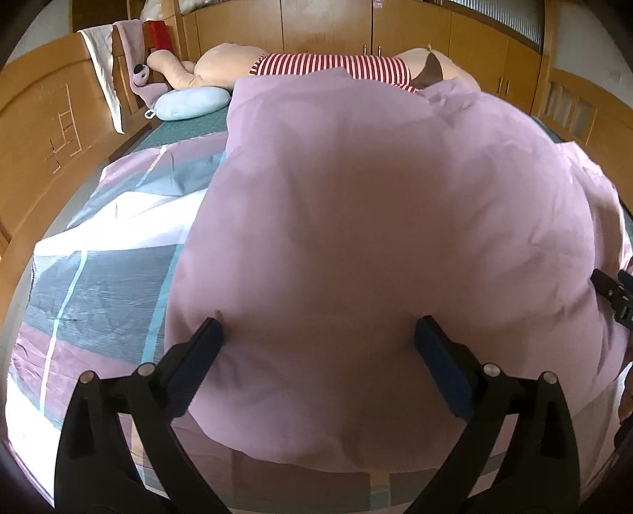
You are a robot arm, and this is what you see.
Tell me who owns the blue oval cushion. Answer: I can't tell who owns the blue cushion from a photo.
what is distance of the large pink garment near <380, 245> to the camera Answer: 4.5 in
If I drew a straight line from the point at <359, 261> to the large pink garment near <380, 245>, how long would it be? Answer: 0.5 in
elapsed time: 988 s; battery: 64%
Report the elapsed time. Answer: 988 s
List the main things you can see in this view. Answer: bed, pink bedding, plaid sheet, plush toys, wooden cabinets, black grippers
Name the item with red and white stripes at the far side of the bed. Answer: striped clothing on a plush toy
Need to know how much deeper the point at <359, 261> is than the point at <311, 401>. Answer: 0.8 in
